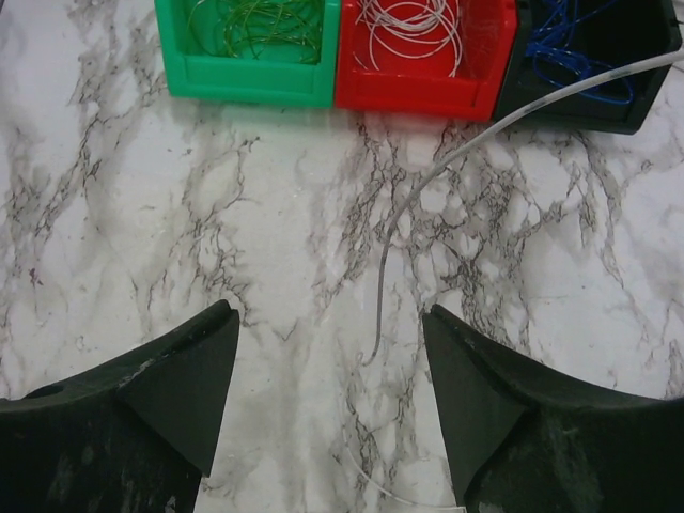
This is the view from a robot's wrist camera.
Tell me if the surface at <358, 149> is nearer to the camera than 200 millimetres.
No
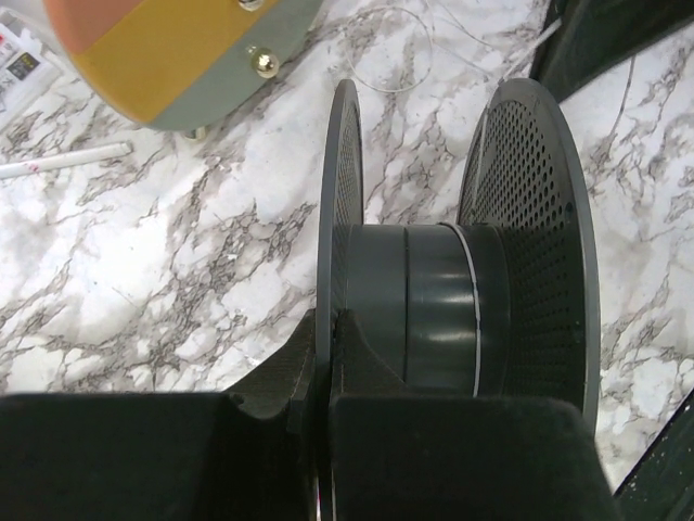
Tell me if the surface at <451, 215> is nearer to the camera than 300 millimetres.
No
